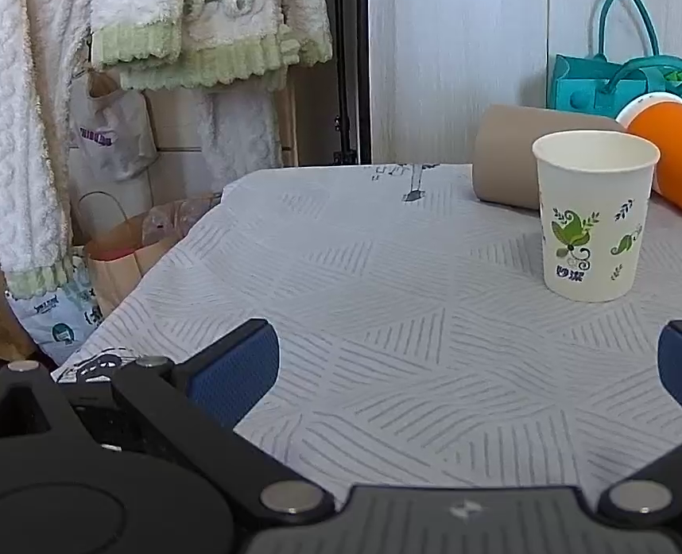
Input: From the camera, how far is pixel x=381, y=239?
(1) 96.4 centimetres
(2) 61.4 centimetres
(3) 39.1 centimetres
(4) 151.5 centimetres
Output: (3)
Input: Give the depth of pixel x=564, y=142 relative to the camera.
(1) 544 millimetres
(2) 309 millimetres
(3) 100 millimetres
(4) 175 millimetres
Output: (2)
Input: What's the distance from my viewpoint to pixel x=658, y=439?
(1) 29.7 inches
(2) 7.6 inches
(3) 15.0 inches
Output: (2)
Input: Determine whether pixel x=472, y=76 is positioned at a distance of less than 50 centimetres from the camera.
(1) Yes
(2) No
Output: (2)
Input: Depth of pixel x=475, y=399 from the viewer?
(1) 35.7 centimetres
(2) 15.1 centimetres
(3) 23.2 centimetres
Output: (3)
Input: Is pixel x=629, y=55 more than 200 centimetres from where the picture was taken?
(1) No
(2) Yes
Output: (1)
